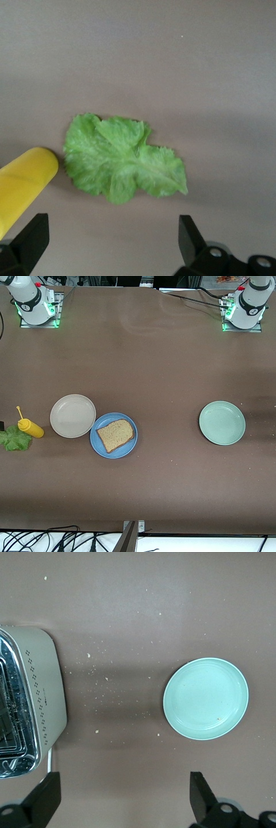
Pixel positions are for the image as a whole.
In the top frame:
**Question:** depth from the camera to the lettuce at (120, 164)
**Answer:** approx. 10.9 inches

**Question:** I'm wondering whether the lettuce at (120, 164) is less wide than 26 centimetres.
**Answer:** yes

